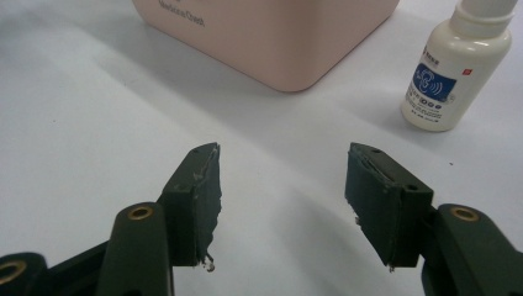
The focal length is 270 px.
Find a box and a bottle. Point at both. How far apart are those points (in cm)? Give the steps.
Box: pixel (271, 37), depth ~ 14.7 cm
Bottle: pixel (452, 74), depth ~ 12.0 cm
Gap across the image ~ 8.5 cm
Depth gap = 14.7 - 12.0 = 2.7 cm
Distance = sqrt(gap across the image**2 + depth gap**2) = sqrt(8.5**2 + 2.7**2) = 8.9 cm
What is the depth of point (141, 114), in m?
0.19
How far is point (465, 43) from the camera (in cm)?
11.2
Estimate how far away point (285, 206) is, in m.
0.14
